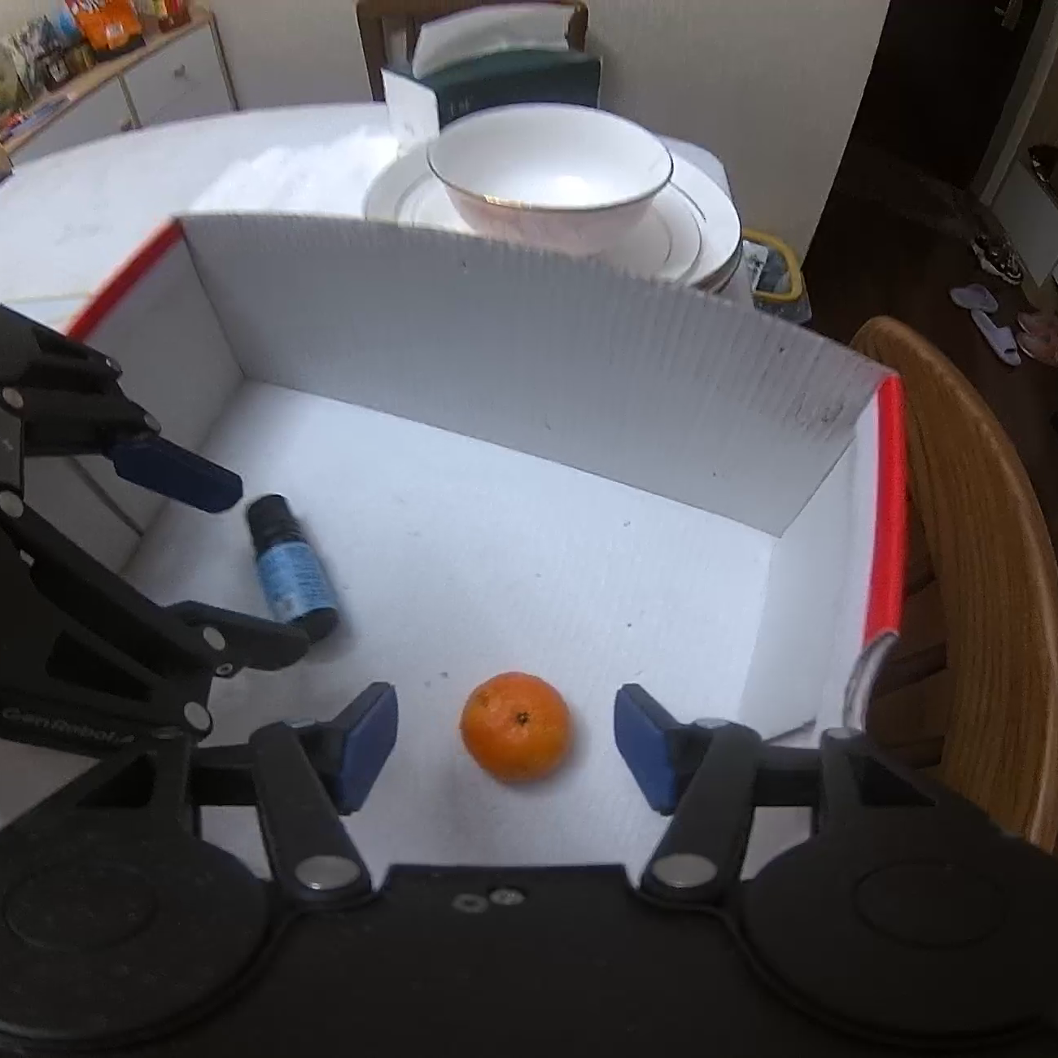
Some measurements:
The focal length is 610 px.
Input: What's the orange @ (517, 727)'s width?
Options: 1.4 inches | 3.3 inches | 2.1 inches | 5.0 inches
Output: 1.4 inches
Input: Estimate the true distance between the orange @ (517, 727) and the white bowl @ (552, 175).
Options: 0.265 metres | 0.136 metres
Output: 0.265 metres
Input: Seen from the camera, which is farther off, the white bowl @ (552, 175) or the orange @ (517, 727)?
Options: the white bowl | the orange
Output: the white bowl
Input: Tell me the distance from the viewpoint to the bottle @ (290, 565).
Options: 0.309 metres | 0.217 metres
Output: 0.217 metres
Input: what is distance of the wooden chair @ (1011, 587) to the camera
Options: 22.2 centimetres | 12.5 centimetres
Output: 22.2 centimetres
